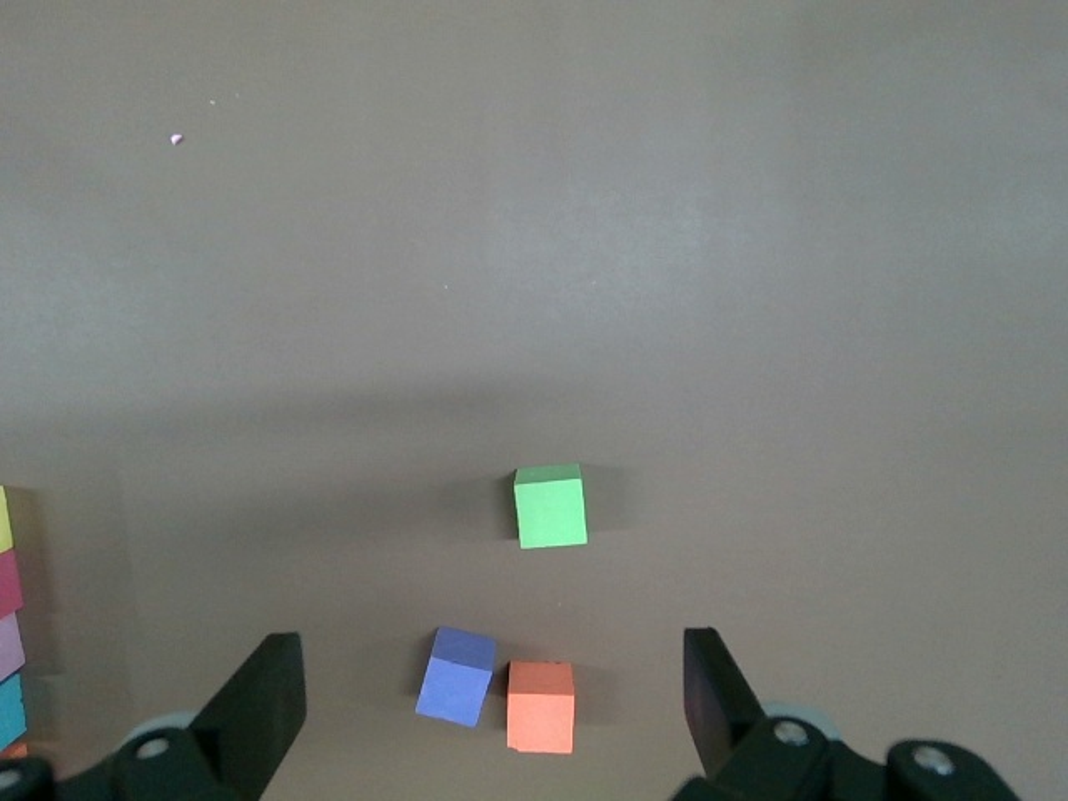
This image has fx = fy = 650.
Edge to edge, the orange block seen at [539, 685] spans 6.1cm.
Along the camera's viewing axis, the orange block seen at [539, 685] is 61.5cm out.
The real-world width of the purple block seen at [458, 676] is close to 5.7cm.
